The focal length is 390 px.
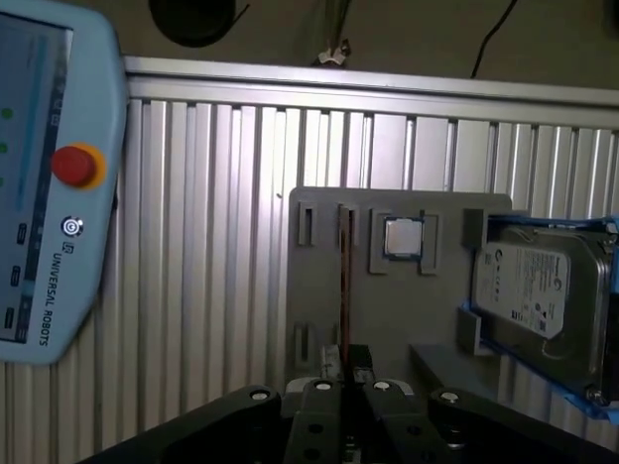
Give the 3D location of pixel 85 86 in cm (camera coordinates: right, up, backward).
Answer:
(-17.8, 11.6, -31.1)

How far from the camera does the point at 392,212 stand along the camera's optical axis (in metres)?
0.351

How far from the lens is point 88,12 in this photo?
0.310 m

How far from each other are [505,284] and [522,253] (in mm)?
32

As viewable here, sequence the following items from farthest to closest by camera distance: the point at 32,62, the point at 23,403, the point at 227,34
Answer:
1. the point at 227,34
2. the point at 23,403
3. the point at 32,62

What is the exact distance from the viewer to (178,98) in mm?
346

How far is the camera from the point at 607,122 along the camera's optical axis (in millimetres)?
365

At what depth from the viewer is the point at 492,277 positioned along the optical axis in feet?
1.068

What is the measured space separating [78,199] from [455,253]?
328mm

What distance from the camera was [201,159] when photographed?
350mm

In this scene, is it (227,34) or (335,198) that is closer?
(335,198)

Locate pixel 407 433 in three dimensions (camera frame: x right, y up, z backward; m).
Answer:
(0.022, -0.045, -0.086)

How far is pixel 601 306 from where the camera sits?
221 mm

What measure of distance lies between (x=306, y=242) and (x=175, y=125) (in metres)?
0.155

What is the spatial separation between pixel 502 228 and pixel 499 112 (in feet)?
0.388

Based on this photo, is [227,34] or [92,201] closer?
[92,201]

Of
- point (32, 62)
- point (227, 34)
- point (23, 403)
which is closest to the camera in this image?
point (32, 62)

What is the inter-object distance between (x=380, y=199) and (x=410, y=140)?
6.2 centimetres

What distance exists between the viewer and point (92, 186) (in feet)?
1.033

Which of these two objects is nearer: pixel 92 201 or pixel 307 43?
pixel 92 201

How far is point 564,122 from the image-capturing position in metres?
0.363

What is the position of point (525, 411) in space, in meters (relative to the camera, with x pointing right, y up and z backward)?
(0.215, -0.179, -0.383)

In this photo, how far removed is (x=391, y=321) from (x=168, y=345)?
0.207 m
